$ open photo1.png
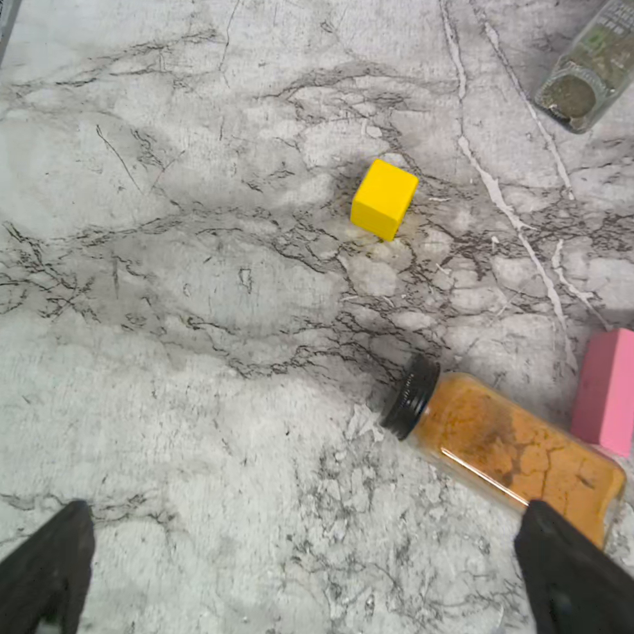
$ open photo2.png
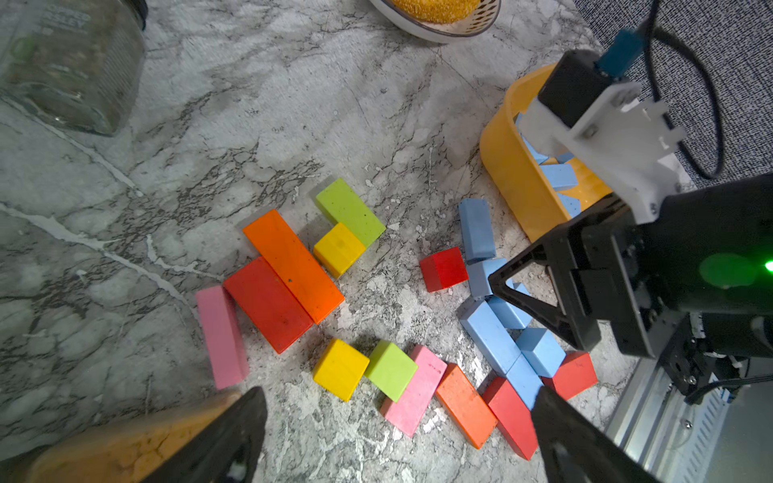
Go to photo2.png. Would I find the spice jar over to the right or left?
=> left
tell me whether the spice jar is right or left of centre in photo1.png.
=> right
